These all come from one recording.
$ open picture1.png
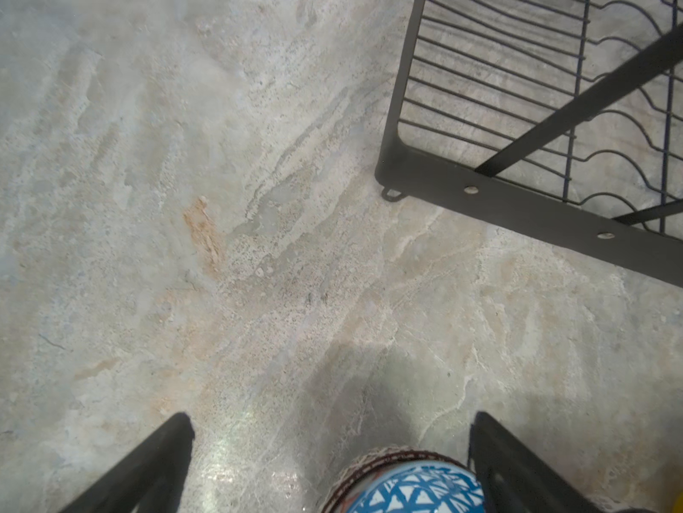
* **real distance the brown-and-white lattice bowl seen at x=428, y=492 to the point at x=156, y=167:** 25.0 cm
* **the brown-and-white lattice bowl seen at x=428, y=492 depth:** 12.4 cm
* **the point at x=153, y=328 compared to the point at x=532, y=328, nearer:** the point at x=153, y=328
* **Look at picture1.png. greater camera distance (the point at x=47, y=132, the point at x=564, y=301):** the point at x=564, y=301
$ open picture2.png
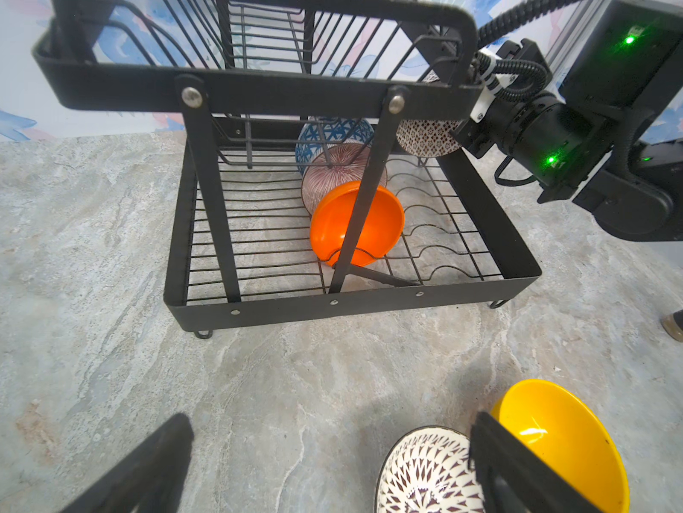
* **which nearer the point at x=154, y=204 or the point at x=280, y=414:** the point at x=280, y=414
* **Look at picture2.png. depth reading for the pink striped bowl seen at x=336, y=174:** 36.1 cm
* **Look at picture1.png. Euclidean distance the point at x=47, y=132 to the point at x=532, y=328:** 39.6 cm
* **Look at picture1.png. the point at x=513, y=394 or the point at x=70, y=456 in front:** the point at x=70, y=456
